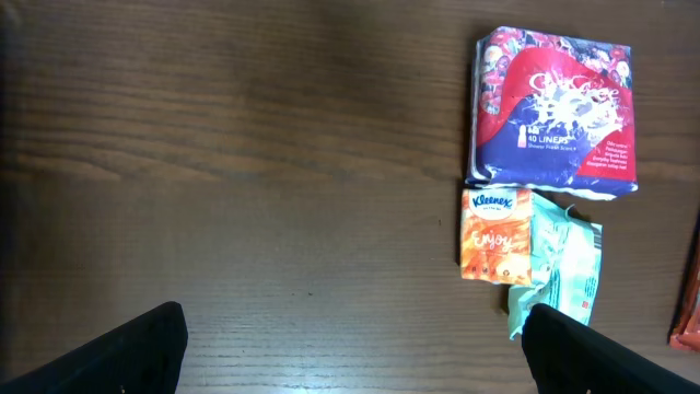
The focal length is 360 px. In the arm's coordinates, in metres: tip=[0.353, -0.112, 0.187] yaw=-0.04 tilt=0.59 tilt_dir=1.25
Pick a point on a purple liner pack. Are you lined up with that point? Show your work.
Purple liner pack: pixel (552, 111)
Where the gripper would land: (307, 266)
Error right in the image ≈ 0.176 m
Error up in the image ≈ 0.118 m
Image right, in the arm's axes = (cos(yaw), sin(yaw)) = (cos(-0.04), sin(-0.04)) = (0.999, -0.040)
Image up, in the arm's axes = (-sin(yaw), cos(yaw)) = (0.040, 0.999)
Move = error right × image right + error up × image up = 0.176 × (0.999, -0.040) + 0.118 × (0.040, 0.999) = (0.181, 0.111) m
Target = tip + move = (0.353, -0.112) + (0.181, 0.111) = (0.534, -0.001) m
Length of the move = √(0.181² + 0.111²) = 0.212 m
Lined up (within 0.02 m)? 0.212 ≥ 0.02, so no
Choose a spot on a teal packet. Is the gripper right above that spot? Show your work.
Teal packet: pixel (567, 239)
Where the gripper would land: (307, 266)
Error right in the image ≈ 0.206 m
Error up in the image ≈ 0.023 m
Image right, in the arm's axes = (cos(yaw), sin(yaw)) = (cos(-0.04), sin(-0.04)) = (0.999, -0.040)
Image up, in the arm's axes = (-sin(yaw), cos(yaw)) = (0.040, 0.999)
Move = error right × image right + error up × image up = 0.206 × (0.999, -0.040) + 0.023 × (0.040, 0.999) = (0.207, 0.015) m
Target = tip + move = (0.353, -0.112) + (0.207, 0.015) = (0.560, -0.097) m
Length of the move = √(0.207² + 0.015²) = 0.208 m
Lined up (within 0.02 m)? 0.208 ≥ 0.02, so no
